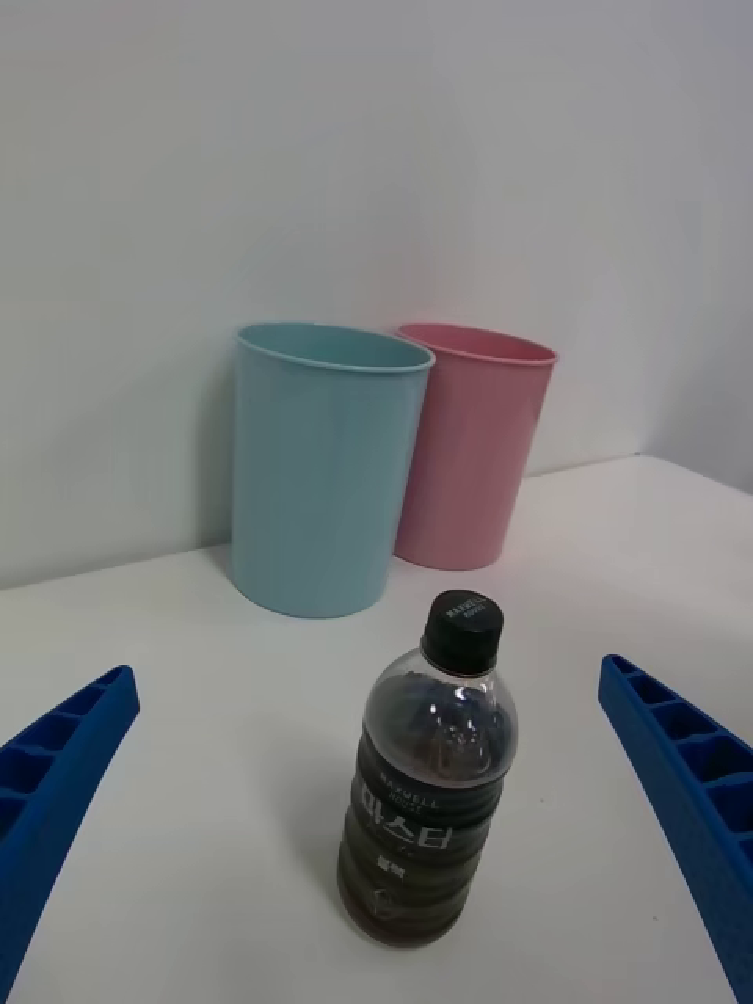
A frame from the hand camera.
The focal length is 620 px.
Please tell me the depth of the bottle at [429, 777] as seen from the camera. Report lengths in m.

0.250 m.

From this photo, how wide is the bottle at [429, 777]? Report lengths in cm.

6.6 cm.

